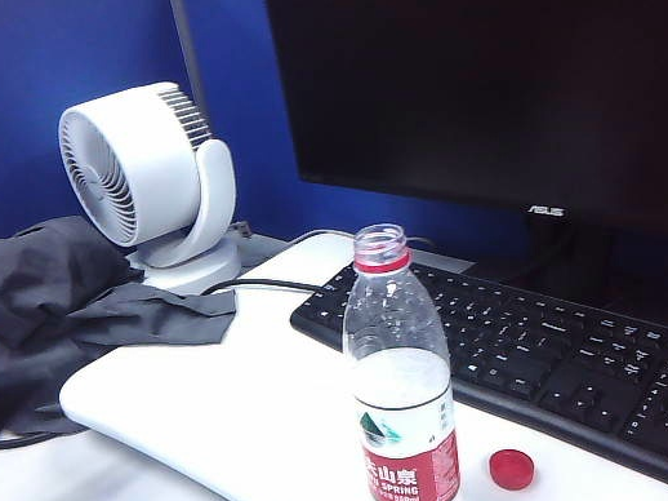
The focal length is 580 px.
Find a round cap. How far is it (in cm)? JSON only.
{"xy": [513, 469], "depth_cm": 44.3}
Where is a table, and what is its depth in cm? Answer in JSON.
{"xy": [225, 411], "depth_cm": 56.5}
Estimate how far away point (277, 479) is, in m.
0.48
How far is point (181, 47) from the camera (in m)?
0.97
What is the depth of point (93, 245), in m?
0.74
